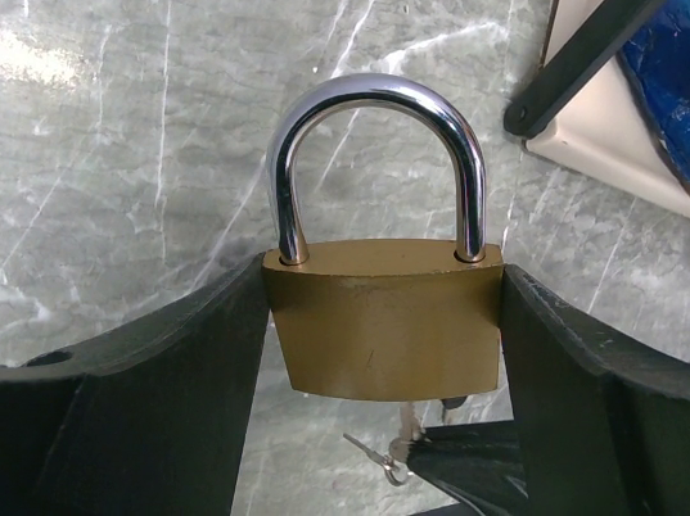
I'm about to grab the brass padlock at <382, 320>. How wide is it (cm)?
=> 5.5
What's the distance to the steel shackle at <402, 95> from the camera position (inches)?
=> 4.8
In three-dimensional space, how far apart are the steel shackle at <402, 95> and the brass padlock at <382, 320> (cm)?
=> 5.8
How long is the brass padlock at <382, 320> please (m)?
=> 0.089
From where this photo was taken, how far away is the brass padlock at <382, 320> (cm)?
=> 13.3
